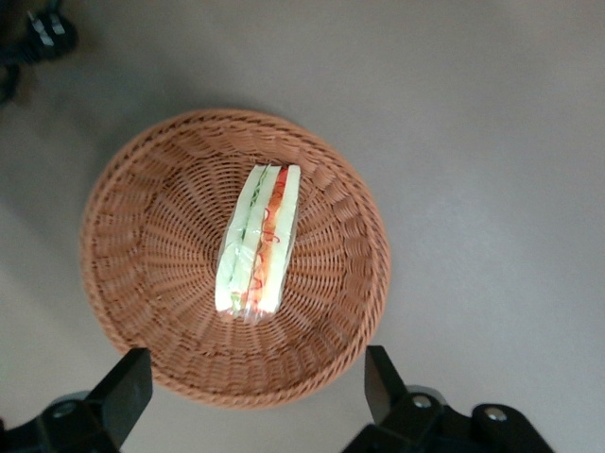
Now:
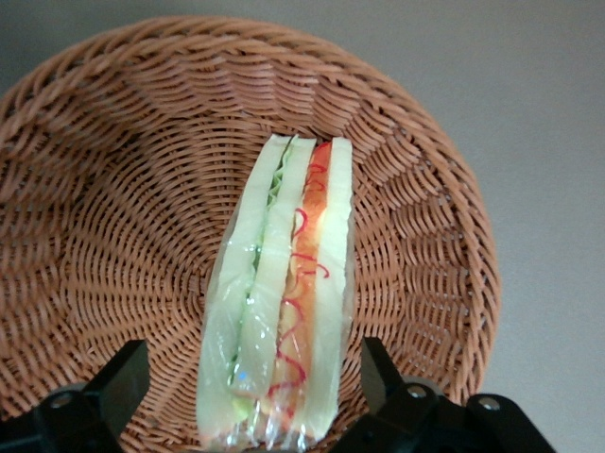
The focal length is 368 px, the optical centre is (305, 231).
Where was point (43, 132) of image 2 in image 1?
[132, 174]
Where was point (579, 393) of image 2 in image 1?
[472, 320]
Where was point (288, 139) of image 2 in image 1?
[264, 167]
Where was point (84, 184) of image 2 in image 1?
[151, 199]
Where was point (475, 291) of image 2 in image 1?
[372, 250]
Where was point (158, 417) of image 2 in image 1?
[199, 340]
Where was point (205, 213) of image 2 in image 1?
[220, 212]
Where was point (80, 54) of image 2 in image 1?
[151, 133]
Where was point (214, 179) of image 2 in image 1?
[224, 193]
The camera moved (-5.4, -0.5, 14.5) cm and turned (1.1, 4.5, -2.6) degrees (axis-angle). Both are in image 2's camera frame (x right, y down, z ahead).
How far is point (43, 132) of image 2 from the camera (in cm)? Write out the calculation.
Match in image 1: (132, 174)
Lens distortion: small
Without the rotation = (132, 174) rotated by (-1.1, -4.5, 2.6) degrees = (99, 170)
Parallax in x = 99 - 43 = 56 px
Pixels from centre = 99 - 305 = -206 px
Depth = (focal length * move right - pixels from centre * move ahead) / parallax = (368 * (-5.4) - (-206) * 14.5) / 56 = (-1987.2 - (-2987)) / 56 = 999.8 / 56 = 17.9 cm
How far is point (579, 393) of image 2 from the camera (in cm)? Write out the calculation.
Match in image 1: (472, 320)
Lens distortion: small
Without the rotation = (472, 320) rotated by (-1.1, -4.5, 2.6) degrees = (435, 331)
Parallax in x = 435 - 579 = -144 px
Pixels from centre = 435 - 305 = 130 px
Depth = (focal length * move right - pixels from centre * move ahead) / parallax = (368 * (-5.4) - 130 * 14.5) / (-144) = (-1987.2 - 1885) / (-144) = -3872.2 / (-144) = 26.9 cm
